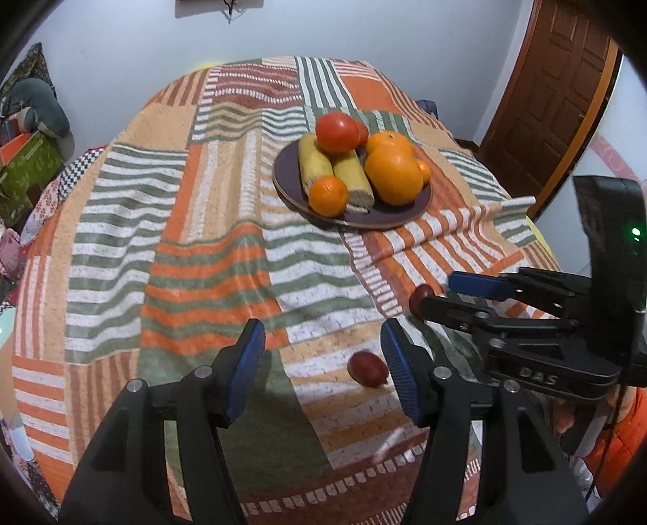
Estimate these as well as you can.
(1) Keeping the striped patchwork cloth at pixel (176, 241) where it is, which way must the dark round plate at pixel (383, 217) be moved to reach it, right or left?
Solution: left
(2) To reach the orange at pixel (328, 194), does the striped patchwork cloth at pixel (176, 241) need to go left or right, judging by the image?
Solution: right
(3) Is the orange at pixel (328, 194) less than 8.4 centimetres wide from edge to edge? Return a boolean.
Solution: true
